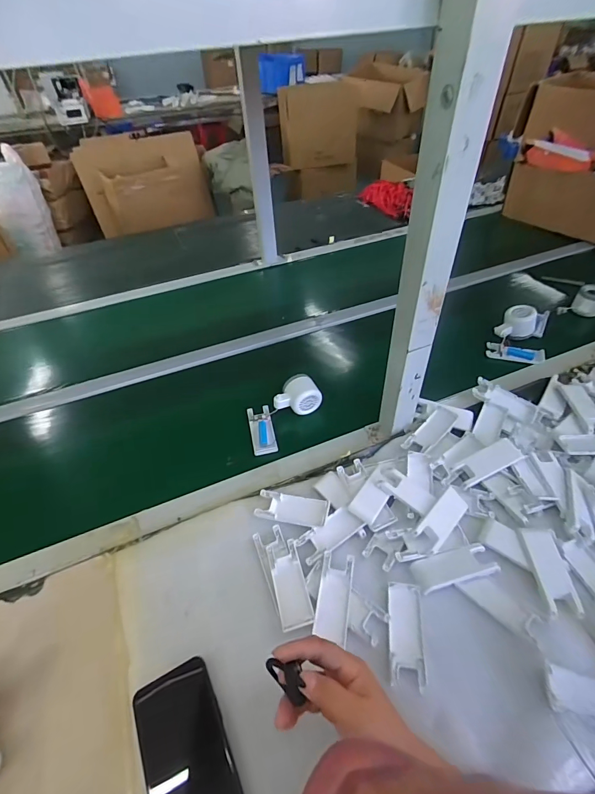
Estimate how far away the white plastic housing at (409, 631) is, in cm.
41.6
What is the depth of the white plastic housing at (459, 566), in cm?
45.8
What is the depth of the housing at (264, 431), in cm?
64.5
